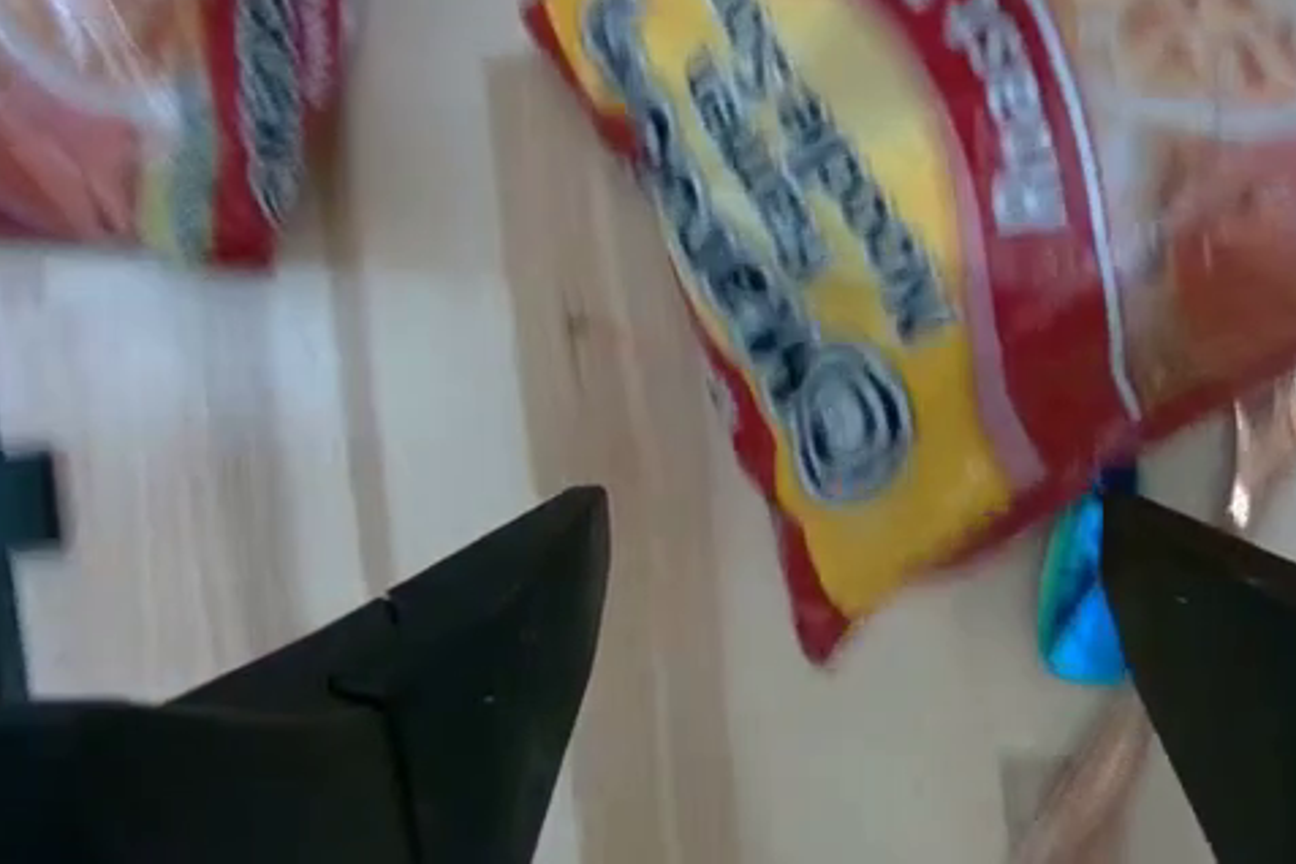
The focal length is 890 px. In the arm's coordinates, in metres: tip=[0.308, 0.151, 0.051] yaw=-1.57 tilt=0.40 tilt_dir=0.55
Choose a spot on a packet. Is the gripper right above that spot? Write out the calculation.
Packet: pixel (1039, 202)
Where the gripper would land: (877, 506)
Error right in the image ≈ 0.022 m
Error up in the image ≈ 0.041 m
Image right, in the arm's axes = (cos(yaw), sin(yaw)) = (cos(-1.57), sin(-1.57)) = (0.001, -1.000)
Image up, in the arm's axes = (-sin(yaw), cos(yaw)) = (1.000, 0.001)
Move = error right · image right + error up · image up = 0.022 · (0.001, -1.000) + 0.041 · (1.000, 0.001) = (0.041, -0.022) m
Target = tip + move = (0.308, 0.151) + (0.041, -0.022) = (0.349, 0.129) m
Distance to move = √(0.041² + (-0.022)²) = 0.047 m
Lined up (within 0.02 m)? 0.047 ≥ 0.02, so no
